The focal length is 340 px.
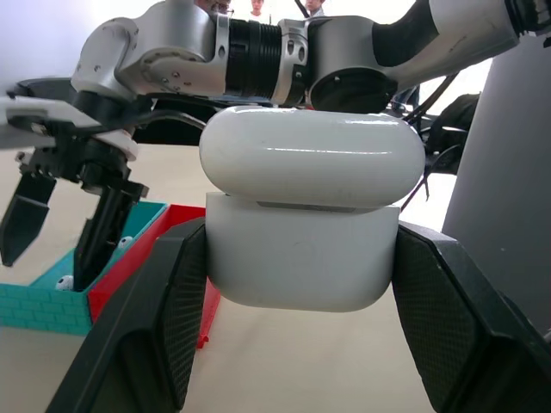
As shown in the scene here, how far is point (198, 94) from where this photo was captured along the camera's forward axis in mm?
281

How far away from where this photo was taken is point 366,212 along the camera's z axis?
3.30 inches

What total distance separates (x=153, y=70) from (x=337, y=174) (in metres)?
0.233

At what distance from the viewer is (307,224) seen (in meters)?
0.085

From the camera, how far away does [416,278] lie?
7.9 centimetres

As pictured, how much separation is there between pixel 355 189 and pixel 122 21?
0.267m

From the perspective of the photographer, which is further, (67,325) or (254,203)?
(67,325)

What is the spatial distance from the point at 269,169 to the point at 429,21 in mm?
227

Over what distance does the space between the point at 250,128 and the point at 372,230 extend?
0.039 m

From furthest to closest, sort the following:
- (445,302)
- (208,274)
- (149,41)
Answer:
(149,41), (208,274), (445,302)

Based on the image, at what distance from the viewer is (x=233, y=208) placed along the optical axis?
8.5 cm

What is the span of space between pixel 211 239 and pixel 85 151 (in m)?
0.217

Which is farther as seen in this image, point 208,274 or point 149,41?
point 149,41

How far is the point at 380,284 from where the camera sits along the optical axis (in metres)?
0.088

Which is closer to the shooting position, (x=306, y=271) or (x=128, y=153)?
(x=306, y=271)

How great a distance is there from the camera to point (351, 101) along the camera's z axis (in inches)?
10.82

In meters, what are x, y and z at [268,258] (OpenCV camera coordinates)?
(-0.001, 0.013, 0.086)

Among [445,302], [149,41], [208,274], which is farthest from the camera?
[149,41]

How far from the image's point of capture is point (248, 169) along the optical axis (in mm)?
75

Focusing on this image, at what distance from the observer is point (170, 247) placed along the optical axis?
0.077m

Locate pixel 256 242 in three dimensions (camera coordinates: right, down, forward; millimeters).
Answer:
(-4, 9, 86)

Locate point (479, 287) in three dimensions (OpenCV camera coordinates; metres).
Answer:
(0.038, 0.015, 0.062)

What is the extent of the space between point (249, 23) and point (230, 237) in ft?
0.767
